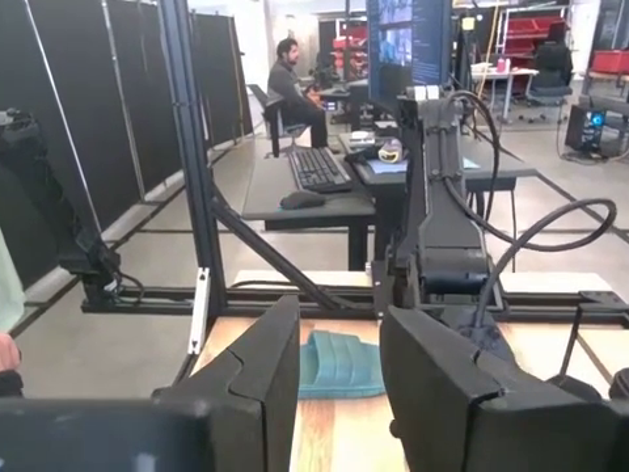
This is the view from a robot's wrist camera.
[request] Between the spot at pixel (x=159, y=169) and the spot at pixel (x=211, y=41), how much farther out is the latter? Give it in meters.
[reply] 0.83 m
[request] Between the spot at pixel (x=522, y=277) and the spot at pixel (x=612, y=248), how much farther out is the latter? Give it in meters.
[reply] 1.90 m
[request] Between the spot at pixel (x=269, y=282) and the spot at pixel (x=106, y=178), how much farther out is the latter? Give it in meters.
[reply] 2.43 m
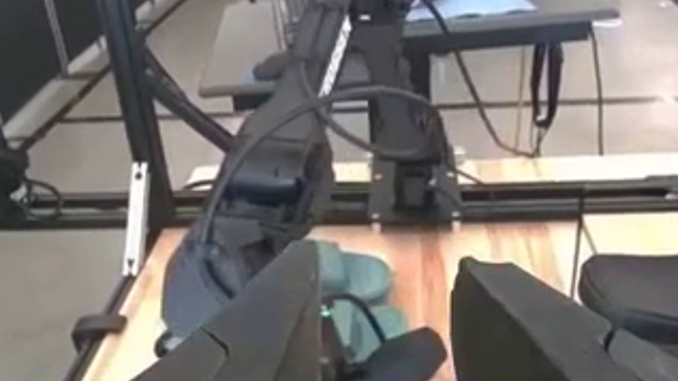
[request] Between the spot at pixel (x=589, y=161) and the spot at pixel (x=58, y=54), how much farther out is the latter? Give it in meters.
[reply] 2.85 m
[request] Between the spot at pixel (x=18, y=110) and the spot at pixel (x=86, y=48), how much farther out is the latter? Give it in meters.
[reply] 0.58 m
